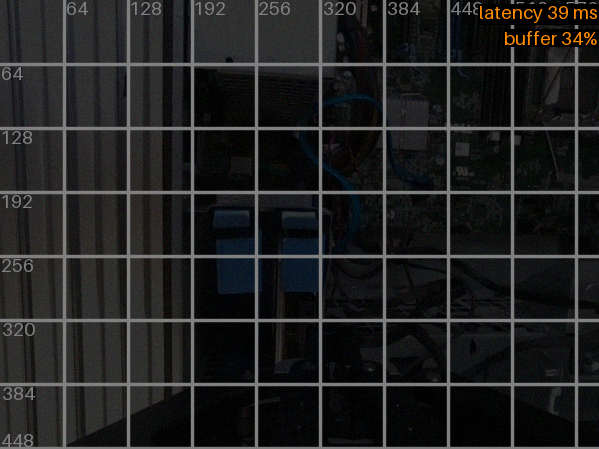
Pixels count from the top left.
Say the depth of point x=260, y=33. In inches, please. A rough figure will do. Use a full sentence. The estimated depth of point x=260, y=33 from the camera is 6 inches.
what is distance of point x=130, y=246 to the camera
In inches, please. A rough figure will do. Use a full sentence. From the lens, point x=130, y=246 is about 12 inches away.
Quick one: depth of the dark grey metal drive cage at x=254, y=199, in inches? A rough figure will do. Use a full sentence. The estimated depth of the dark grey metal drive cage at x=254, y=199 from the camera is 7 inches.
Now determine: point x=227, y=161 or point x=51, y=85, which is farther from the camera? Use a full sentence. When point x=227, y=161 and point x=51, y=85 are compared by camera distance, the farther is point x=51, y=85.
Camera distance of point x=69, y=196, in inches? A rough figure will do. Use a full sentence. The camera's distance to point x=69, y=196 comes out to 12 inches.
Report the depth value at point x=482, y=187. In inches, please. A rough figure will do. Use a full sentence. Judging by eye, point x=482, y=187 is 13 inches from the camera.
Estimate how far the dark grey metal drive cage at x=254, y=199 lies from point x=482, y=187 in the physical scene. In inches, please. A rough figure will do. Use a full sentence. The Euclidean distance from point x=482, y=187 to the dark grey metal drive cage at x=254, y=199 measures 10 inches.
